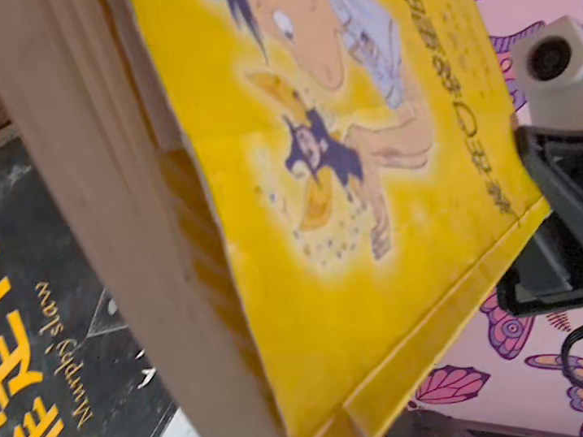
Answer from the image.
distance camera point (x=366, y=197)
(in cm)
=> Approximately 12.8 centimetres
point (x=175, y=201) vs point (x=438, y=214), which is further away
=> Point (x=438, y=214)
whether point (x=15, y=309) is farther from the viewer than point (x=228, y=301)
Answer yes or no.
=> Yes
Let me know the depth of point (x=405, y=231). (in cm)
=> Approximately 13.9 centimetres
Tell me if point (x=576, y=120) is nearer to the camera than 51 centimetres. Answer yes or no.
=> Yes
